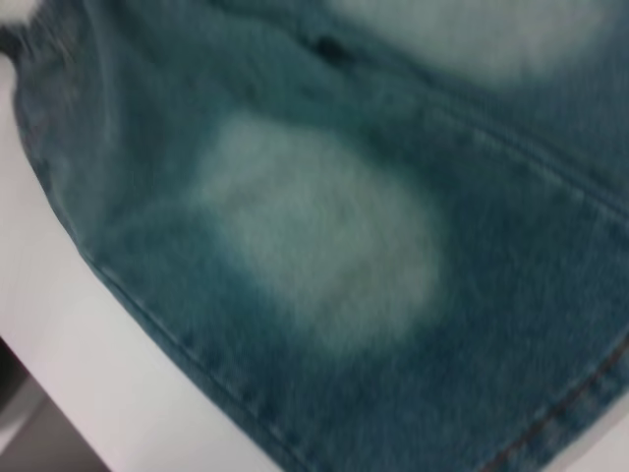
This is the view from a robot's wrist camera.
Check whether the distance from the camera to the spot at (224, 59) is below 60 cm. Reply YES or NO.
YES.
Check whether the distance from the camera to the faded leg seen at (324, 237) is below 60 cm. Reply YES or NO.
YES.
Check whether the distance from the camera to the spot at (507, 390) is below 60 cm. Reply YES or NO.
YES.
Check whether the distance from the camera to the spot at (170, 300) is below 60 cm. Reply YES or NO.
YES.
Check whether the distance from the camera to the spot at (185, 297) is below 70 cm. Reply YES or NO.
YES.
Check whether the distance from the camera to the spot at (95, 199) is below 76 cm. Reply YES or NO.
YES.
